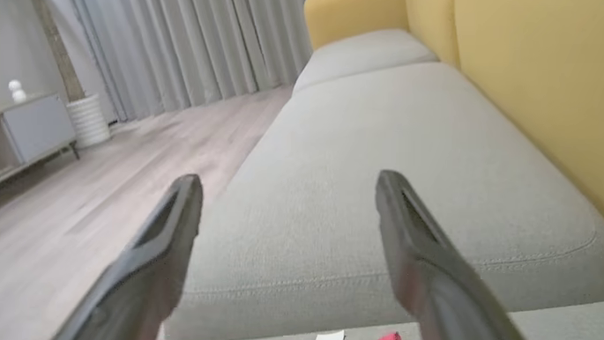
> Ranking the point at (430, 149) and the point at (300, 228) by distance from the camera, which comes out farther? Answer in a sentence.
Of the point at (430, 149) and the point at (300, 228), the more remote from the camera is the point at (430, 149).
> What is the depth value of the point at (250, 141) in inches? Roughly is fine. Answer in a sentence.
The distance from the camera to the point at (250, 141) comes out to 90 in.
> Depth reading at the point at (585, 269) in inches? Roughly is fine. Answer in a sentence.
From where the picture was taken, the point at (585, 269) is about 18 in away.
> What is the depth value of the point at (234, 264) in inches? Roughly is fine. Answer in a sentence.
Seen from the camera, the point at (234, 264) lies at a depth of 22 in.
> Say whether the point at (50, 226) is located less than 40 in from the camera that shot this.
No
